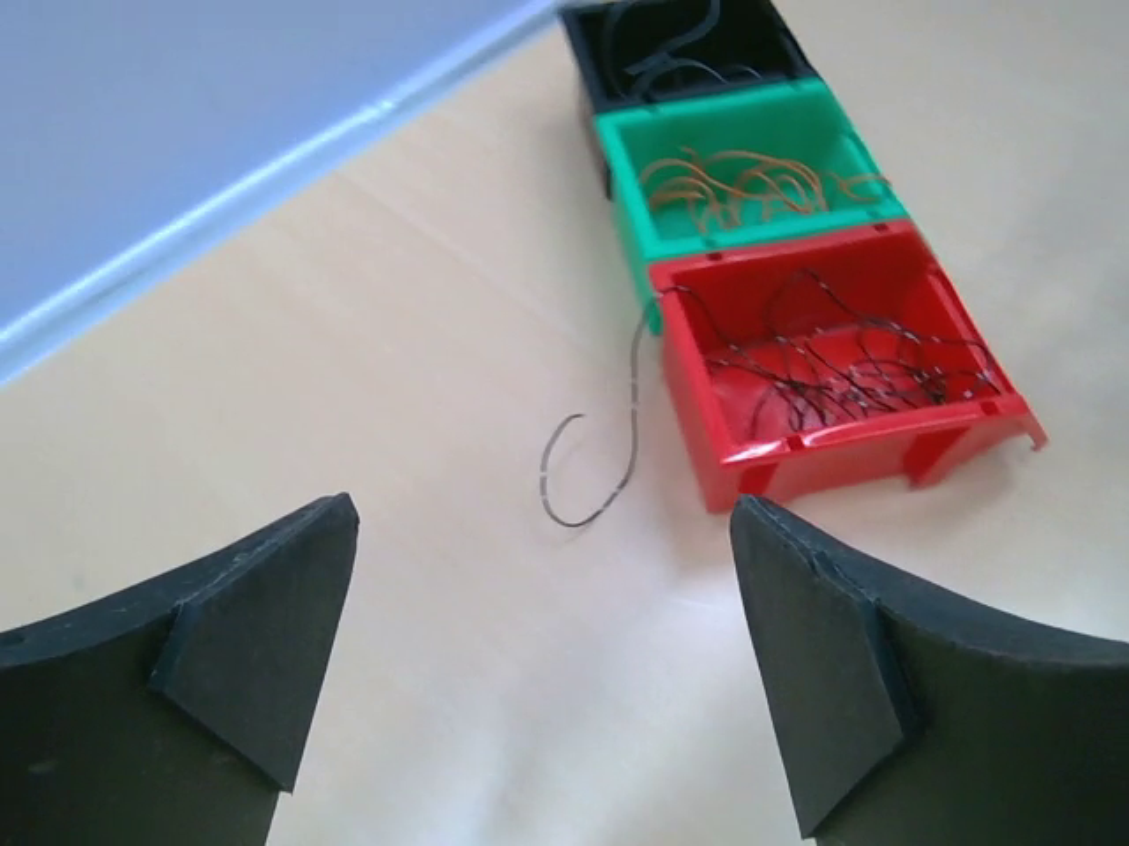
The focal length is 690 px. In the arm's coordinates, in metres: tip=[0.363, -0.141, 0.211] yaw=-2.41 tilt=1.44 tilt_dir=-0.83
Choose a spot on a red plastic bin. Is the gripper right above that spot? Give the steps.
Red plastic bin: at (868, 379)
Where the gripper would land: (585, 694)
Offset right in the image ≈ 0.166 m
Offset up in the image ≈ 0.170 m
Image right, in the arm's axes = (cos(yaw), sin(yaw)) = (cos(-2.41), sin(-2.41)) = (-0.744, -0.668)
Image up, in the arm's axes = (-sin(yaw), cos(yaw)) = (0.668, -0.744)
Move = offset right × image right + offset up × image up = 0.166 × (-0.744, -0.668) + 0.170 × (0.668, -0.744) = (-0.010, -0.237) m
New position = tip + move = (0.363, -0.141) + (-0.010, -0.237) = (0.353, -0.378) m
Distance to move = √((-0.010)² + (-0.237)²) = 0.237 m
Lined up (within 0.02 m)? 0.237 ≥ 0.02, so no
